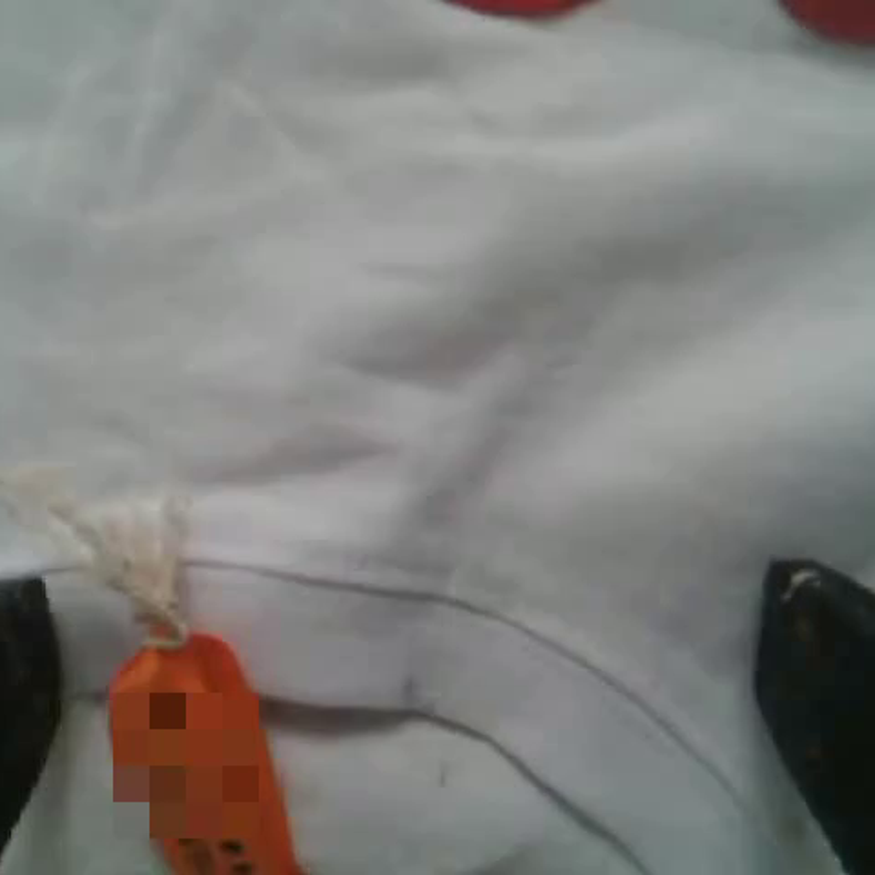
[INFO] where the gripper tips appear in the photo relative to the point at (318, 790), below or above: above
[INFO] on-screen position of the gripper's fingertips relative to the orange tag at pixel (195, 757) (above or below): above
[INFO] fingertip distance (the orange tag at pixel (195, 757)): 3.2 centimetres
